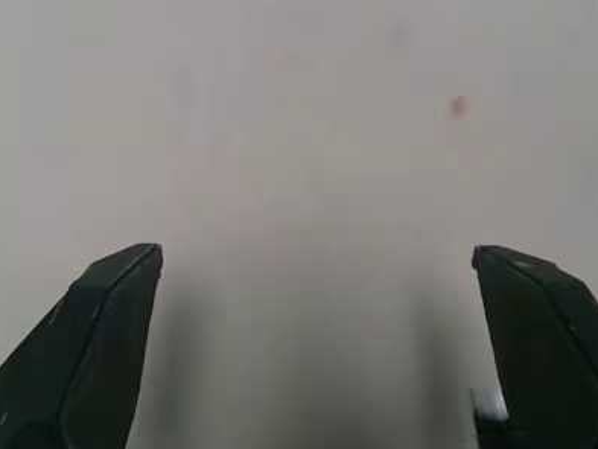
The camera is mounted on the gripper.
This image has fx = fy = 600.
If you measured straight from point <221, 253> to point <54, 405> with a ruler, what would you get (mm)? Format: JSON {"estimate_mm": 94}
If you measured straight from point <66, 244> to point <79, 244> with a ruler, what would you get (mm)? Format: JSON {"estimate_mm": 3}
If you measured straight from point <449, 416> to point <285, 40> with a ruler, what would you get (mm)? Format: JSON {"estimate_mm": 123}
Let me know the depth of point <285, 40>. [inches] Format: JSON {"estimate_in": 7.2}
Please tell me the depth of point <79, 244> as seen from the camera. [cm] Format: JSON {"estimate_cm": 15.5}
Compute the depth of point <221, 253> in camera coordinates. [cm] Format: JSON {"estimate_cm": 16.7}
